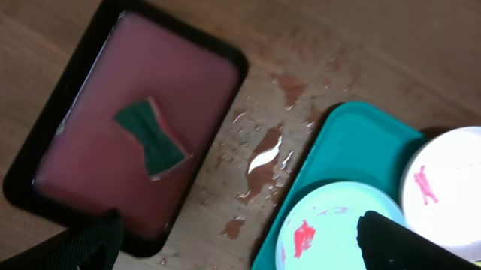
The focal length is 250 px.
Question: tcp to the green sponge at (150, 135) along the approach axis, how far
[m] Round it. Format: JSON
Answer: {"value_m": 0.19}

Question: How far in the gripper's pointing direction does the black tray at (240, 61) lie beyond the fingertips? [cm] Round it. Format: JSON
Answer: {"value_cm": 25}

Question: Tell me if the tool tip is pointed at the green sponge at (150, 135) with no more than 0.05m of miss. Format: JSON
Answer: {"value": false}

